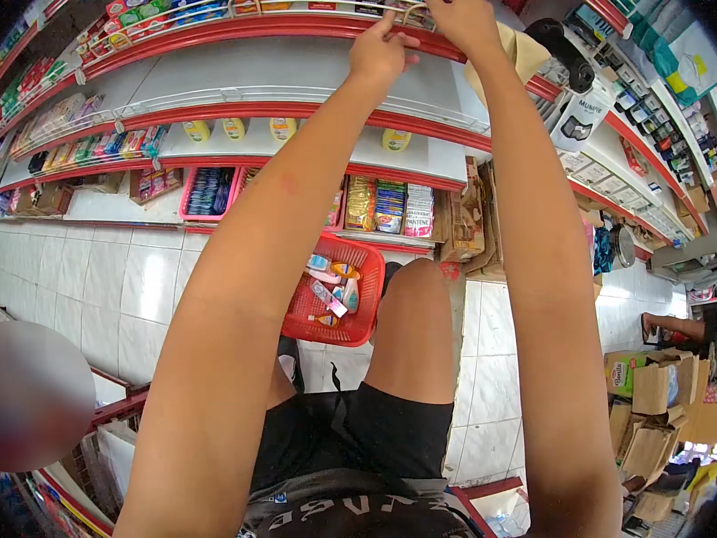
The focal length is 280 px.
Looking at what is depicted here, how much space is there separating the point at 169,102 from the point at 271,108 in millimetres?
225

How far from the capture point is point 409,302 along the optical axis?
0.408 meters

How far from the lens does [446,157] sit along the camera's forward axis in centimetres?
69.9

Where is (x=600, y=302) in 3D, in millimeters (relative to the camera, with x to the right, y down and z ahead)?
(1495, 204, 1188)

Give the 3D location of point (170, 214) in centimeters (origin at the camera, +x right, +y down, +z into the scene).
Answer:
(-67.4, -19.6, 80.5)

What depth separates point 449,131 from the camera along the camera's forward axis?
475 mm

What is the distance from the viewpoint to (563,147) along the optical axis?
1.557ft

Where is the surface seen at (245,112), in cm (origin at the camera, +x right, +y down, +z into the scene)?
(-21.9, -30.8, 44.2)

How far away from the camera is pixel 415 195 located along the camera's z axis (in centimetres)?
90.7

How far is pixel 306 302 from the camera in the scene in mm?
935

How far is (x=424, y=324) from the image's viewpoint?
1.294 feet

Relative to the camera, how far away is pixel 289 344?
0.868 meters

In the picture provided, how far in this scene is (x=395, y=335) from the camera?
0.407 meters

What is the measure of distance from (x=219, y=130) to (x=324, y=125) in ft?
1.990
